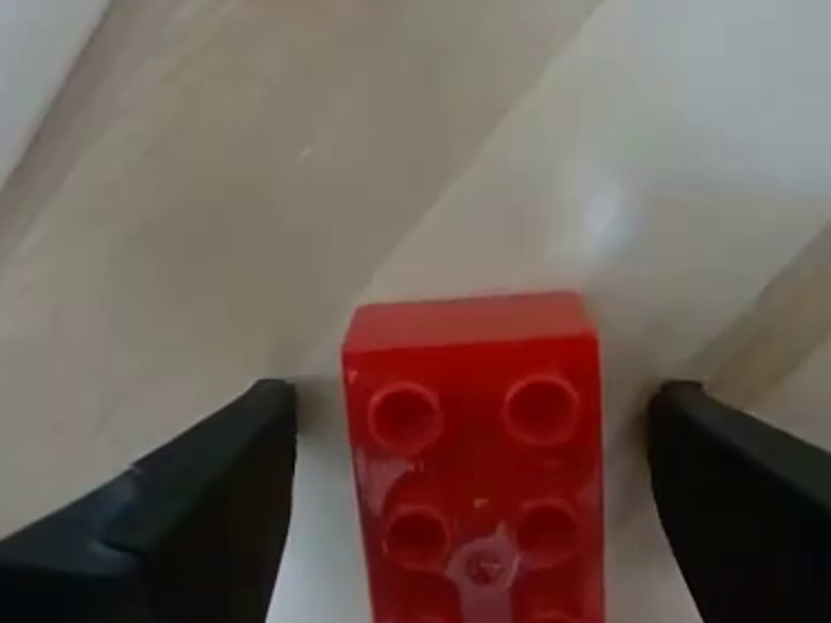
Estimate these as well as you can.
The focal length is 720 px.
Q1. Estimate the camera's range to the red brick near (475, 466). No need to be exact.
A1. 3 inches

